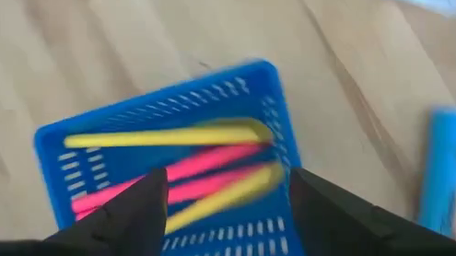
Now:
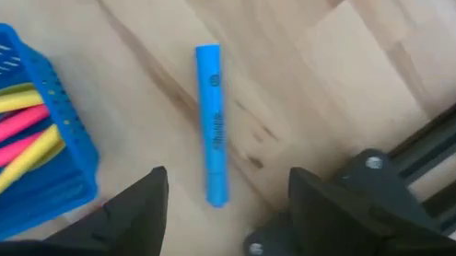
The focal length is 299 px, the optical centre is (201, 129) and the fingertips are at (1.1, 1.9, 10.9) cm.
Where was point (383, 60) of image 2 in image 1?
out of view
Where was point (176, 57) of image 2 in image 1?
[401, 115]
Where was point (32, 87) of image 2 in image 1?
[249, 123]
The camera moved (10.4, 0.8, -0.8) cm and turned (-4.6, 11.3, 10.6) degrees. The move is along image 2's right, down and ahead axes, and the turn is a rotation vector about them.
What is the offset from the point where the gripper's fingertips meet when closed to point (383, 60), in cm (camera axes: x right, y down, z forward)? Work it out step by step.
Same point in image 1: out of view, so can't triangulate
Estimated depth ≈ 22.0 cm
Right of the camera ≈ 13.6 cm
Down from the camera ≈ -5.2 cm
Offset = (right, down, depth) − fingertips = (13.6, -5.2, 22.0) − (1.1, 1.9, 10.9) = (12.5, -7.1, 11.1) cm
Between the fingers? no
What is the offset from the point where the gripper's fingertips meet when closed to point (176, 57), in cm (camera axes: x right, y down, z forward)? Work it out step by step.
Same point in image 1: (401, 115)
Lens distortion: small
With the camera's turn undone = (401, 115) rotated by (4.6, -11.3, -10.6) degrees = (319, 65)
Shift in x = 319 − 176 = 143 px
Pixels from centre = 319 − 201 = 118 px
Depth = (focal length × move right − pixels from centre × move ahead) ÷ shift = (299 × 10.4 − 118 × (-0.8)) ÷ 143 = (3109.6 − (-94.4)) ÷ 143 = 3204 ÷ 143 = 22.4 cm
Right of the camera = (x − centre x) × depth ÷ focal length = (176 − 201) × 22.4 ÷ 299 = -1.9 cm
Down from the camera = (y − centre y) × depth ÷ focal length = (57 − 129) × 22.4 ÷ 299 = -5.4 cm
Offset = (right, down, depth) − fingertips = (-1.9, -5.4, 22.4) − (1.1, 1.9, 10.9) = (-3.0, -7.3, 11.5) cm
Between the fingers? no
